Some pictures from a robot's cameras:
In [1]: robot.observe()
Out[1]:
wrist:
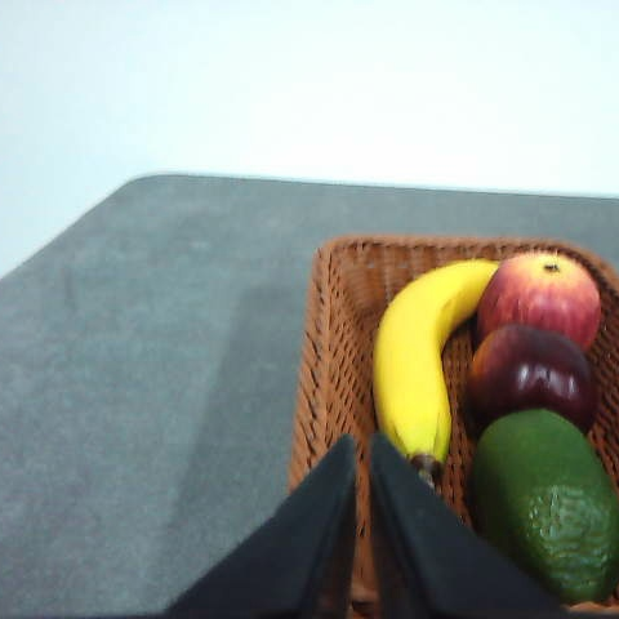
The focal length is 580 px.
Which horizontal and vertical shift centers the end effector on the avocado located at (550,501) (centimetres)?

right by 6.8 centimeters / down by 7.1 centimeters

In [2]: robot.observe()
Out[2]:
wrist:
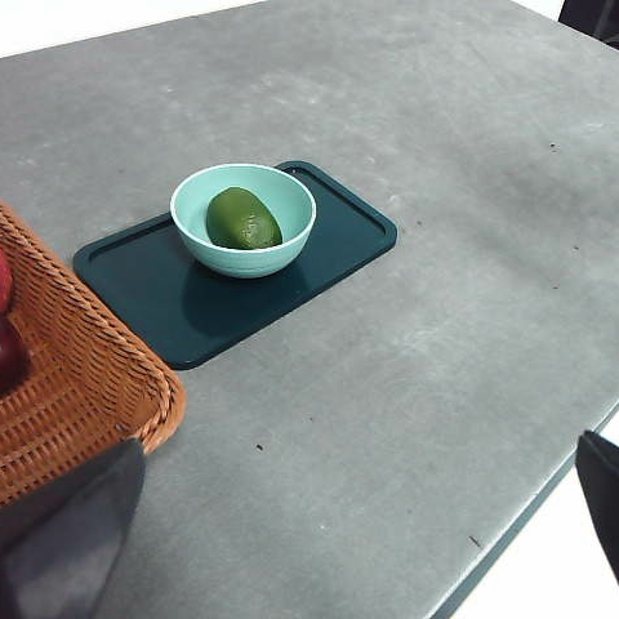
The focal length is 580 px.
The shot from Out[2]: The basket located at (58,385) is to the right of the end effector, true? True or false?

false

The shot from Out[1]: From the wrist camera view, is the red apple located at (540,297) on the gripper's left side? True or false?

false

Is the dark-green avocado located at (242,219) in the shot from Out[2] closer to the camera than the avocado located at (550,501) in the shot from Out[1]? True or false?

false

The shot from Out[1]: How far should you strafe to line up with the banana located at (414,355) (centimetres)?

right by 2.6 centimeters

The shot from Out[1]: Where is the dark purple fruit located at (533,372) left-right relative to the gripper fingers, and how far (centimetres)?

right by 8.1 centimeters

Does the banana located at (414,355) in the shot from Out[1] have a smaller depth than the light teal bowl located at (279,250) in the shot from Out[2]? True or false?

true

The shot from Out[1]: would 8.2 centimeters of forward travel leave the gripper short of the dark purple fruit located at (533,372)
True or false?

true

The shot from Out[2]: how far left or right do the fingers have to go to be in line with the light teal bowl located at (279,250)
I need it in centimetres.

left by 7.1 centimeters

